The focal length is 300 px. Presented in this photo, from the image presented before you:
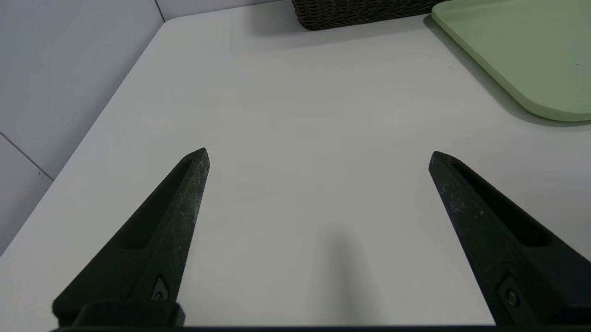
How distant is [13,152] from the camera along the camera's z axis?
25.2 cm

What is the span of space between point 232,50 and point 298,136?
22.4 centimetres

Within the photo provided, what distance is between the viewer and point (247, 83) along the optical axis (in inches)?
13.88

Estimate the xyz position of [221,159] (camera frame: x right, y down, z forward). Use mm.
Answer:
(-65, -8, 265)

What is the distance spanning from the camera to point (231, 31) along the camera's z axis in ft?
1.565

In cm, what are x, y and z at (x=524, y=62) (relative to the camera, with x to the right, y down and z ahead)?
(23.4, -10.8, 30.1)

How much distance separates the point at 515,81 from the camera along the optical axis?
281 mm

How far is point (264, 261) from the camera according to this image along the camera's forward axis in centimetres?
19.1

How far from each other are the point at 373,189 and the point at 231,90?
0.213 m

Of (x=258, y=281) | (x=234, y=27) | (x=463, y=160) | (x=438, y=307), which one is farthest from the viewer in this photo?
(x=234, y=27)

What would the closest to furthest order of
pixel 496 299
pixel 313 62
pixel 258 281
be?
pixel 496 299 → pixel 258 281 → pixel 313 62

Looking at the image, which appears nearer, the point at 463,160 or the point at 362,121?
the point at 463,160

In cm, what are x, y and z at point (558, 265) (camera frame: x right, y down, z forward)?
(6.2, 2.3, 6.9)

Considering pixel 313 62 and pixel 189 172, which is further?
pixel 313 62

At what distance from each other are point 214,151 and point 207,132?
33 mm

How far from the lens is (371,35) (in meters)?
0.400

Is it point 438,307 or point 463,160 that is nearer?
point 438,307

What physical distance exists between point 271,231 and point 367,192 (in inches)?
2.96

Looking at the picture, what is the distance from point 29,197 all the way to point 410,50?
1.384ft

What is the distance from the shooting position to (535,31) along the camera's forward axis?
1.123ft

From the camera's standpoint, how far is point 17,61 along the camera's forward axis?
265mm

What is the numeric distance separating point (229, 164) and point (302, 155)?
64 millimetres

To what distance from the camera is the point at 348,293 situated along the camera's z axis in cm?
17.0
